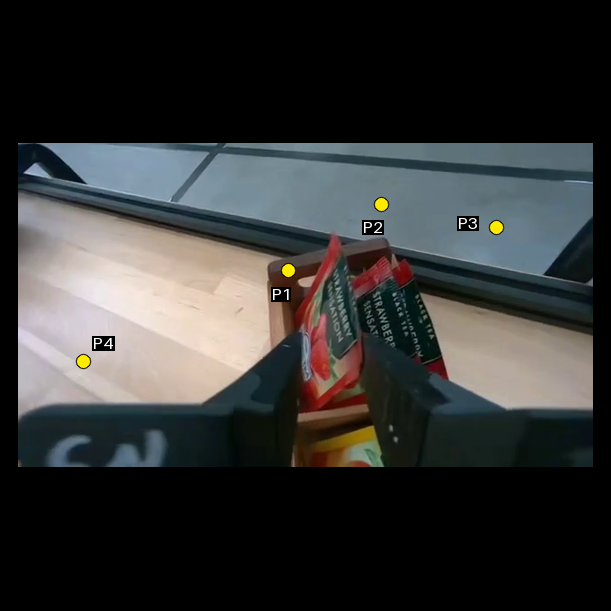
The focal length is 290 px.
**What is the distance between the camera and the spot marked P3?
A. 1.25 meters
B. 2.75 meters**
A. 1.25 meters

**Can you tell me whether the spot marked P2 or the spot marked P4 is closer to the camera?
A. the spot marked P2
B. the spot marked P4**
B. the spot marked P4

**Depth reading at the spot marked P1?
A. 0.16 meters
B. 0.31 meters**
A. 0.16 meters

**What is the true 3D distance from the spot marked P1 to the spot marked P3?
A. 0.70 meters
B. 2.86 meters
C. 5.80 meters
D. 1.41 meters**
D. 1.41 meters

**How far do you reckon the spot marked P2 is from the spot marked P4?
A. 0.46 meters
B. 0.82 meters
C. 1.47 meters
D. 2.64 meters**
C. 1.47 meters

